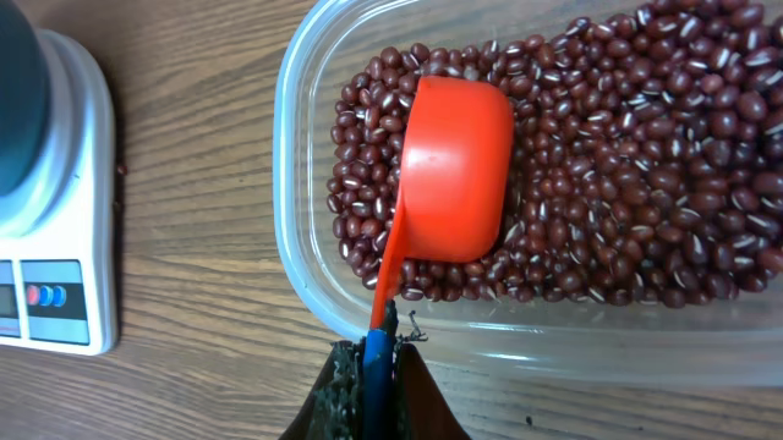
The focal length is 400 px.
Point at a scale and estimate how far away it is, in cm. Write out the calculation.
Location: (58, 303)
Edge pixels: (58, 34), (58, 351)
Apparent size = 351 - 34 = 317 px
Physical size ≈ 20.8 cm
Depth = focal length * physical size / apparent size = 400 * 20.8 / 317 = 26.2 cm
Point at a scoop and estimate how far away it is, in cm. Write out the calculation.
Location: (460, 122)
Edge pixels: (396, 200), (500, 219)
Apparent size = sqrt((500 - 396)^2 + (219 - 200)^2) = 106 px
Physical size ≈ 3.2 cm
Depth = focal length * physical size / apparent size = 400 * 3.2 / 106 = 12.1 cm
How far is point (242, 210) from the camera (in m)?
0.227
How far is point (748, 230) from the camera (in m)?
0.108
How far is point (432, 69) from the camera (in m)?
0.138
